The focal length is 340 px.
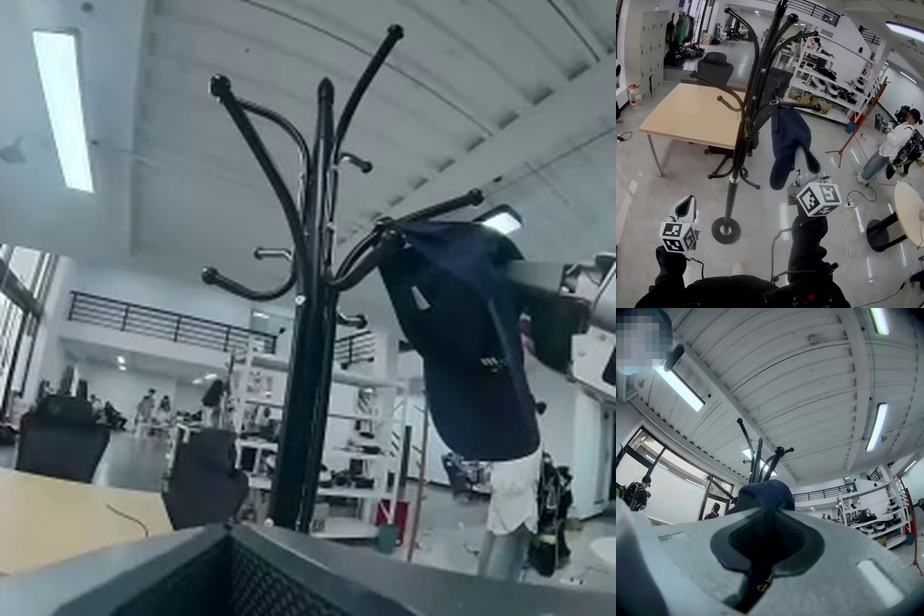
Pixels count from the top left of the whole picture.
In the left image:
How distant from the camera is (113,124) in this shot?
1695 millimetres

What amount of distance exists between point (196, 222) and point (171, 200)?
345 millimetres

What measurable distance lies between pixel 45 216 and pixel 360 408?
403.7 centimetres

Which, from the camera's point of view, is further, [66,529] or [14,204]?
[14,204]

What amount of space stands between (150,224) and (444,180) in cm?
242.5

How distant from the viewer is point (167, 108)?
1773 millimetres

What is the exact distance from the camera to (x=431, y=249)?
0.356 meters

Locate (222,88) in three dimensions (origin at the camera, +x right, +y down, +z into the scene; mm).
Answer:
(-75, -226, 315)

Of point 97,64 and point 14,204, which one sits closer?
point 97,64

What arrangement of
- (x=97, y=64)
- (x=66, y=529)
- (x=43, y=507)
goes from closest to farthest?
(x=66, y=529)
(x=43, y=507)
(x=97, y=64)

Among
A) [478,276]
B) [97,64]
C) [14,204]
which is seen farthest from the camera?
[14,204]

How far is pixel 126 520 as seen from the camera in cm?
93.9

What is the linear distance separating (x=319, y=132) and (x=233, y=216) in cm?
245.6

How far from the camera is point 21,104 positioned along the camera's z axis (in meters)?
1.511

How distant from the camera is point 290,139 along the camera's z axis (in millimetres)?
2041

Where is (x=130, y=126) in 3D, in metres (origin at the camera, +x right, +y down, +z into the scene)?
(-0.922, -1.055, 1.644)

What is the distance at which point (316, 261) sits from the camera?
39.7cm

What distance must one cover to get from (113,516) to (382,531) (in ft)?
9.586

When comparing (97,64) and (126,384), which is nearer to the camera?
(97,64)

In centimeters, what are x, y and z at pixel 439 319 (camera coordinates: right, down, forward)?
(16.0, 1.1, 41.4)

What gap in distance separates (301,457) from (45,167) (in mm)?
2890

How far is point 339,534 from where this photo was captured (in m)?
2.874

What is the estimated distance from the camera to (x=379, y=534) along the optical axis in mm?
2965
